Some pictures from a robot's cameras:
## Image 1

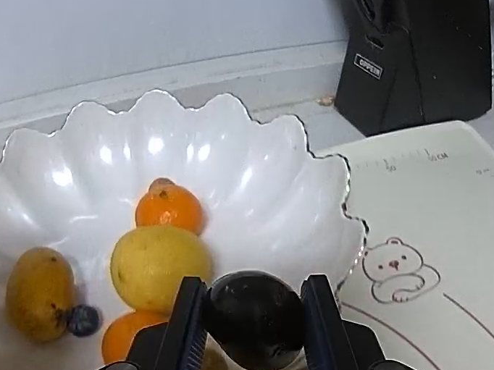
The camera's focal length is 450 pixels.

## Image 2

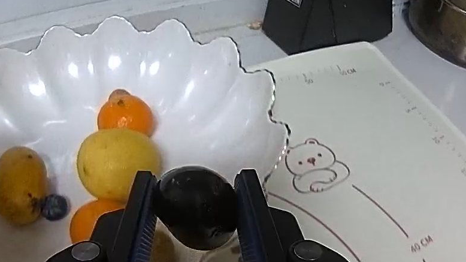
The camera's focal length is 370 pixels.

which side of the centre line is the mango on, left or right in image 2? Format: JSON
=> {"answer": "left"}
